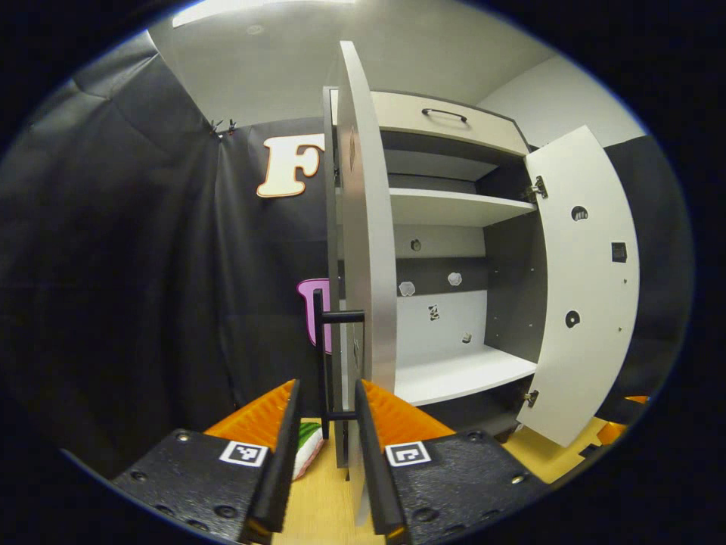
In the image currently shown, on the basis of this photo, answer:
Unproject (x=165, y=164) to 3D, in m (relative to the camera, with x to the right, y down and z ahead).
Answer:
(-0.456, -0.303, 0.378)

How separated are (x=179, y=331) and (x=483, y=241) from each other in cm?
90.5

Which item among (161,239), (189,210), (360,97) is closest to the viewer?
(360,97)

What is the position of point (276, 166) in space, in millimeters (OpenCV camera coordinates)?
(-277, -405, 701)

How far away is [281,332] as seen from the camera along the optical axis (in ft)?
2.345

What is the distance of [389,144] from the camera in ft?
1.443

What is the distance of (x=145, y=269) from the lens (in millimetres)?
343

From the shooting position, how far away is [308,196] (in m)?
0.727

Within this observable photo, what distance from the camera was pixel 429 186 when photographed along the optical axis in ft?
2.152

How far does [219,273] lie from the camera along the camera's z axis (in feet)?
2.226

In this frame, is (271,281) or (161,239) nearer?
(161,239)

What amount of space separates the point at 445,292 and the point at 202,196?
80.6 cm

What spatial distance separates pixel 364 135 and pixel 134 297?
49.1 cm

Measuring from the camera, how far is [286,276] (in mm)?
718

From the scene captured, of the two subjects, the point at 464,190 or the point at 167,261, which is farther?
the point at 464,190

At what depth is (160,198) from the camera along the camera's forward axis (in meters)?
0.382

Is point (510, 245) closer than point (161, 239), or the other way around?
point (161, 239)

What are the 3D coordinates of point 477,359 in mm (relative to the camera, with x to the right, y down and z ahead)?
(320, 263, 569)

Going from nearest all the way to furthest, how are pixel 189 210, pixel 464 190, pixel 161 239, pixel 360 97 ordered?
pixel 360 97 → pixel 161 239 → pixel 189 210 → pixel 464 190

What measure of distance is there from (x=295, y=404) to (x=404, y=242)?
58.9 cm

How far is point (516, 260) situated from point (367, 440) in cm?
63.4

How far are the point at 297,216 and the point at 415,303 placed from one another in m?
0.463

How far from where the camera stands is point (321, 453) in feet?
1.518
